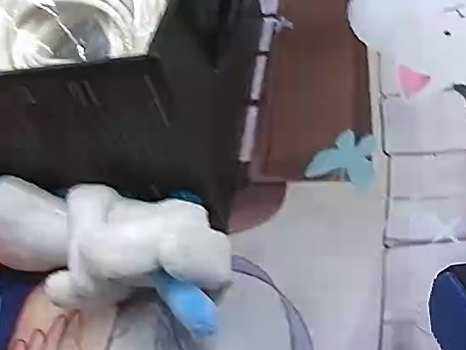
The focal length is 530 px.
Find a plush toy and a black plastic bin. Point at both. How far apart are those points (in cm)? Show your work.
Plush toy: at (102, 243), depth ≈ 13.5 cm
Black plastic bin: at (149, 127), depth ≈ 13.8 cm
Gap in the image plane ≈ 3.3 cm
Depth gap = 13.8 - 13.5 = 0.3 cm
Total distance = sqrt(gap in the image plane^2 + depth gap^2) = sqrt(3.3^2 + 0.3^2) = 3.3 cm
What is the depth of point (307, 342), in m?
0.14
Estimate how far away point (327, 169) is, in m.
0.18
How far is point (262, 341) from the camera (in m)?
0.14
